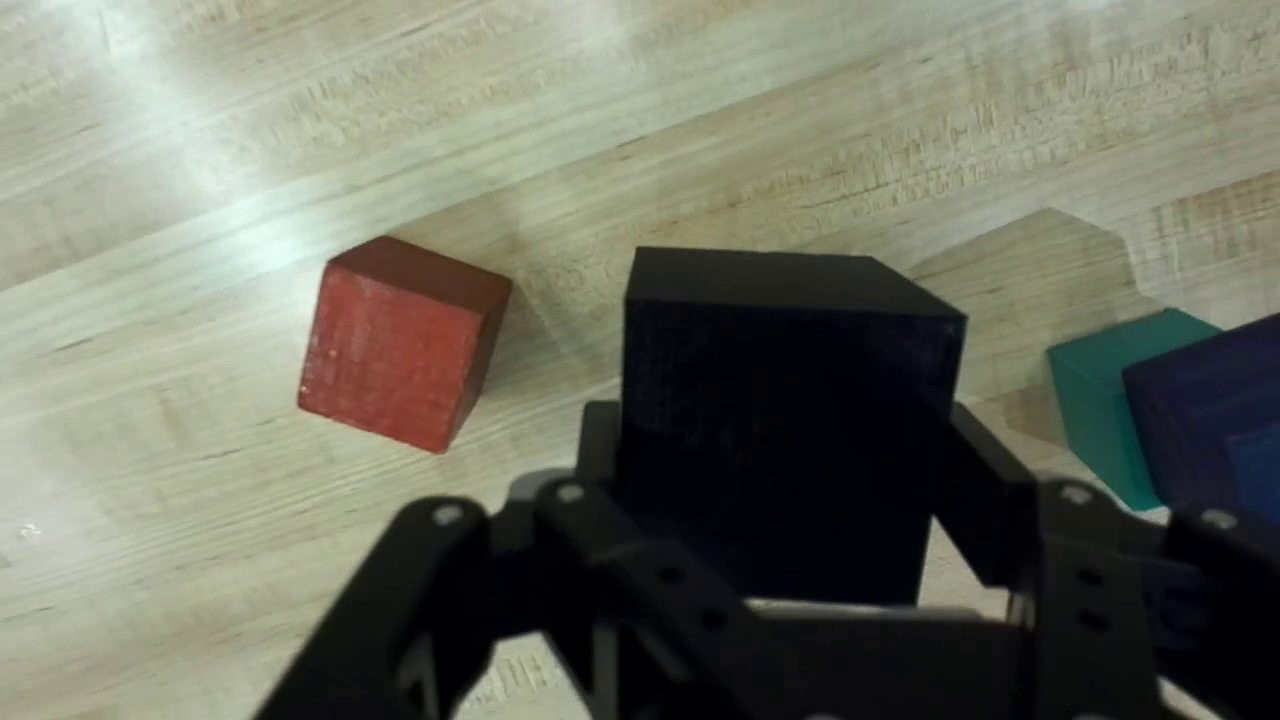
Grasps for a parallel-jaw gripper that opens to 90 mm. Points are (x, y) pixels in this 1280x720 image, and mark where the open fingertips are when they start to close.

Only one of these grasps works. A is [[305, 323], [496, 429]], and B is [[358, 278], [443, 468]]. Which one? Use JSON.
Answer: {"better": "A", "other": "finger_hits_object"}

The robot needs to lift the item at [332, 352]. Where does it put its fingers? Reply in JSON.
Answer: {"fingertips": [[312, 291], [538, 329]]}

